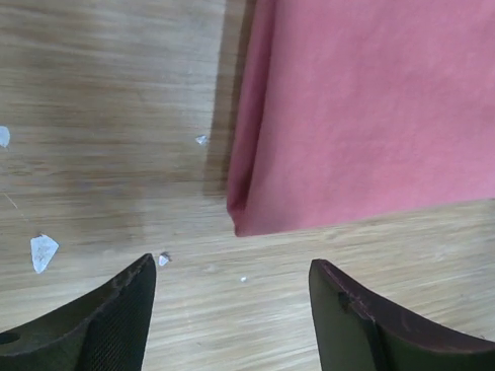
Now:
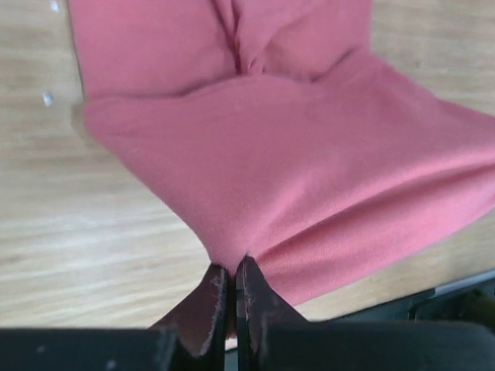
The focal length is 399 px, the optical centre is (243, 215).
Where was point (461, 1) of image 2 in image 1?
out of view
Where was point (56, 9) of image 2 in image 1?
[202, 142]
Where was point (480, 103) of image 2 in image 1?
out of view
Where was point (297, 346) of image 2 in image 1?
on the gripper
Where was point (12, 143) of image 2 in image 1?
hidden
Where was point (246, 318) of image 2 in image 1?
on the gripper
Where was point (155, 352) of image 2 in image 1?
on the gripper
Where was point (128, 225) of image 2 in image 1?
out of view
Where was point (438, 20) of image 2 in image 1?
out of view
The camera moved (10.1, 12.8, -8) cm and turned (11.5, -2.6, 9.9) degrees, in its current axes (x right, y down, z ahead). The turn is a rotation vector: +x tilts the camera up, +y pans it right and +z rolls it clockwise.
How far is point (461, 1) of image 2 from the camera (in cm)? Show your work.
Same point in image 1: out of view, so can't triangulate
Depth by eye: about 38.1 cm
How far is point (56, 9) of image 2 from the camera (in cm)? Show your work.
Same point in image 1: (202, 142)
Lens distortion: small
Without the rotation = (202, 142) rotated by (-11.5, 2.6, -9.9) degrees = (216, 229)
Disparity in y = 229 - 9 = 220 px
Pixels from centre = 229 - 215 = 14 px
Depth = (focal length * move down - pixels from centre * move ahead) / disparity = (399 * 12.8 - 14 * (-8)) / 220 = (5107.2 - (-112)) / 220 = 5219.2 / 220 = 23.7 cm
